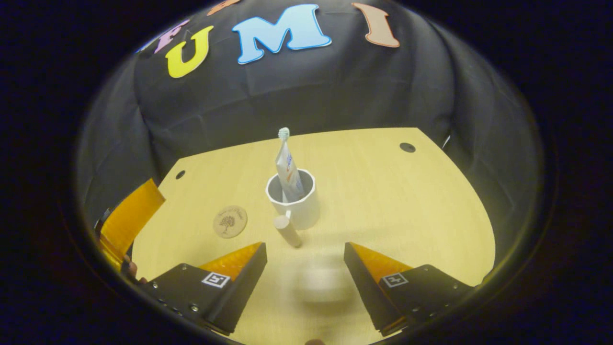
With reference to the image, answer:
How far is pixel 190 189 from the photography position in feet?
1.31

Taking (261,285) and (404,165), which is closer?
(261,285)

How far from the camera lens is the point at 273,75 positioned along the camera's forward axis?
1.394ft

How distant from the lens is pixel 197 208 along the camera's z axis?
338 mm

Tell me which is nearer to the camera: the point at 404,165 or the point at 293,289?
the point at 293,289

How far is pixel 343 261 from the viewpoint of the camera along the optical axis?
8.17 inches

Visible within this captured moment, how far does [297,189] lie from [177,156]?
90.8 cm

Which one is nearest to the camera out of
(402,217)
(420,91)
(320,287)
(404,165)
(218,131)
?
(320,287)

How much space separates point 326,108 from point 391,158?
0.31 meters

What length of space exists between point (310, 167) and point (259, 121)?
0.34m

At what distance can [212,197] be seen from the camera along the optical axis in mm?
363

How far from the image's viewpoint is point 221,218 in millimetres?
301

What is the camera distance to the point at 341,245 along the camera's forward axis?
0.23 metres

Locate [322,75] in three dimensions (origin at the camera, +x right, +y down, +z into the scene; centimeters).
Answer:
(5.5, -39.8, 42.1)

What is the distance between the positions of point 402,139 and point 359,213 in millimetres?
356

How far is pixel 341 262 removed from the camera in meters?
0.21

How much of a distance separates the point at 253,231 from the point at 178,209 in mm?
298

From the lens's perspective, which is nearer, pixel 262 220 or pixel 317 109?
pixel 262 220

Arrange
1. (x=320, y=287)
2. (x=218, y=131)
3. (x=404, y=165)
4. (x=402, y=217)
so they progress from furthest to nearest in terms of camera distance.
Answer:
(x=218, y=131), (x=404, y=165), (x=402, y=217), (x=320, y=287)

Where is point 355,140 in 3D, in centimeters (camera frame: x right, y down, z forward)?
(15.5, -13.3, 46.3)

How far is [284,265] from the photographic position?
8.53 inches

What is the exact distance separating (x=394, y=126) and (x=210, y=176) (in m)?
0.74

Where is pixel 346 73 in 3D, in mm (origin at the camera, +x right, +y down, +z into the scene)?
(140, -410, 405)
